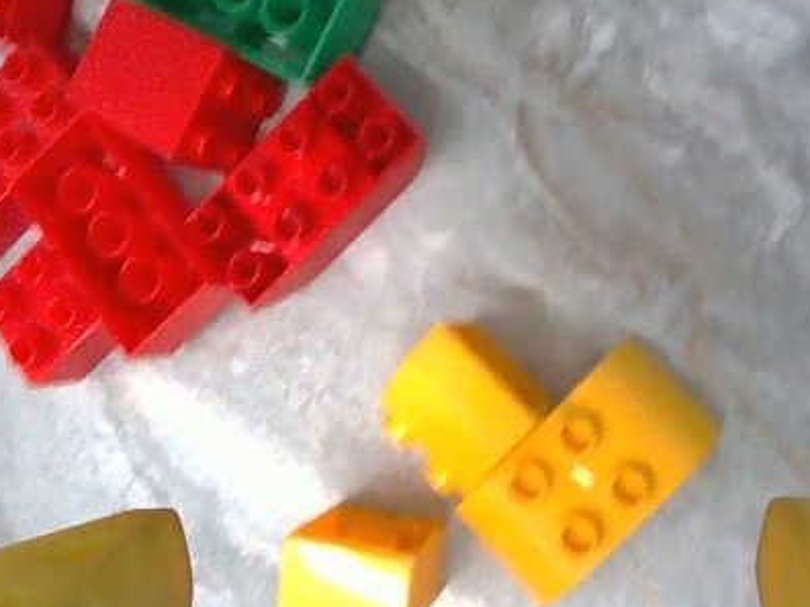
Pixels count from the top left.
After rotating the photo 90 degrees clockwise, is the yellow lego at column 628, row 436 higher or lower than the green brick at column 279, row 1?
Lower

If you subtract the horizontal image position of the orange lego at column 361, row 569 from that of the yellow lego at column 628, row 436, measured from the left edge, is the result positive?
Yes

Suppose a haze effect is added that grows stronger toward the top of the picture; which of the orange lego at column 361, row 569 or the yellow lego at column 628, row 436 looks hazier?
The yellow lego

